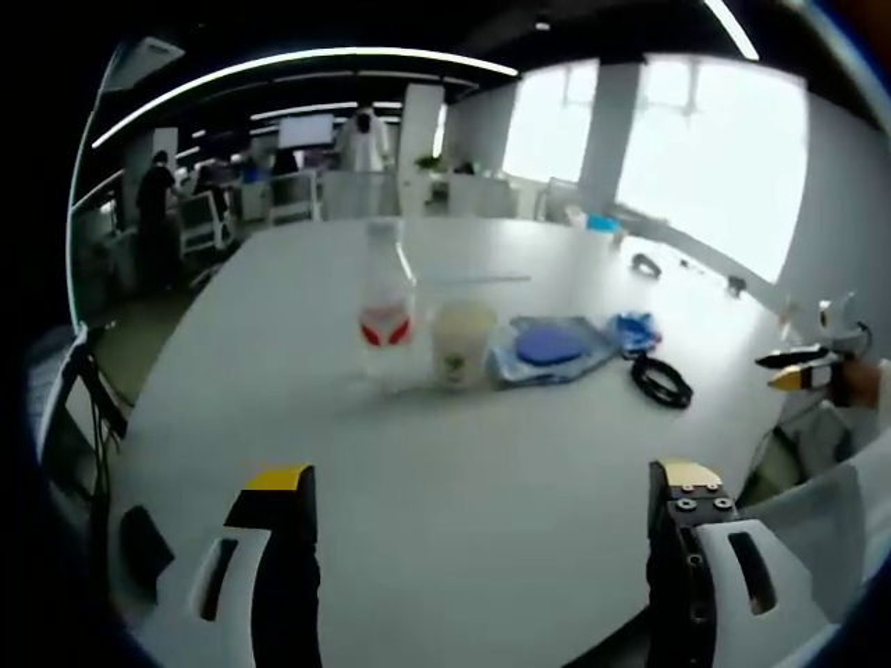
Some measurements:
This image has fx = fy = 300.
Seen from the camera, the plastic bottle lies at a depth of 24.0 centimeters.
The plastic bottle is approximately 4.8 centimeters in width.
The actual distance between the plastic bottle located at (387,281) and the blue disc located at (543,344) is close to 24.0 centimeters.
